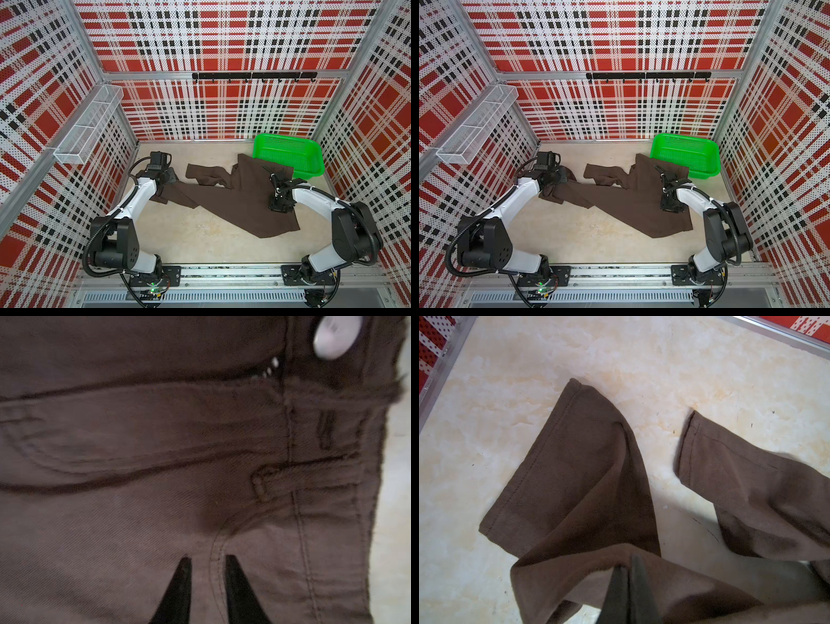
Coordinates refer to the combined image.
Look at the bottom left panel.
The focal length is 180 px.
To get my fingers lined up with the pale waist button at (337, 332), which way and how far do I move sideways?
Roughly 2.3 inches right.

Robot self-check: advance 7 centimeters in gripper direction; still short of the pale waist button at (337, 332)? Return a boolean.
False

